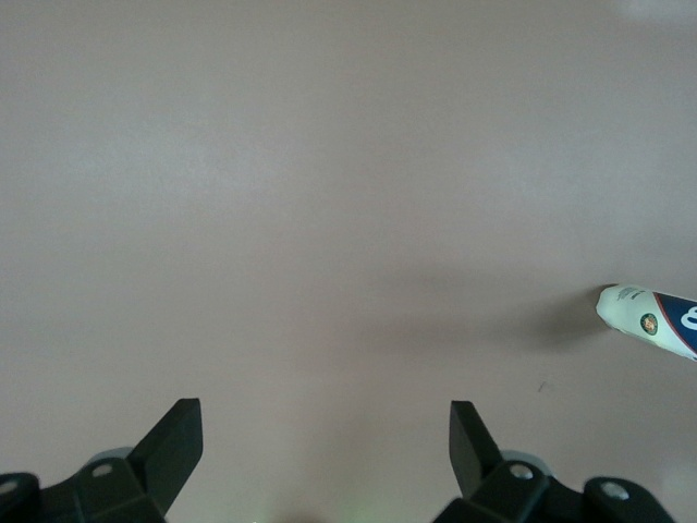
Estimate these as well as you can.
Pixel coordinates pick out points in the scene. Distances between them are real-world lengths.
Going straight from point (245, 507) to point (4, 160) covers 633 mm.
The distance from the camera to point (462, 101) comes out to 622 mm.
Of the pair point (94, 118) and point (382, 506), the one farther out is point (382, 506).
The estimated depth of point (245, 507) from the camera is 683 mm.
